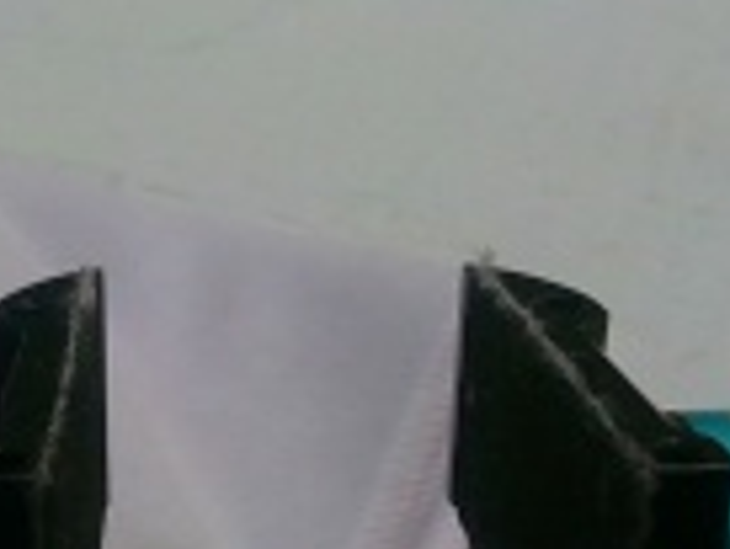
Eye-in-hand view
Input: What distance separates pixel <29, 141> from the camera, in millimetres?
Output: Around 327 millimetres.
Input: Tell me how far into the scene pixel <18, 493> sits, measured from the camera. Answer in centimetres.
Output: Close to 7.1 centimetres.
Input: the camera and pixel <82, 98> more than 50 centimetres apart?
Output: nope
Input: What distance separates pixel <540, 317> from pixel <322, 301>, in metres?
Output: It's about 0.170 metres.
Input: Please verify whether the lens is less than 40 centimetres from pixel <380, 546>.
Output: yep
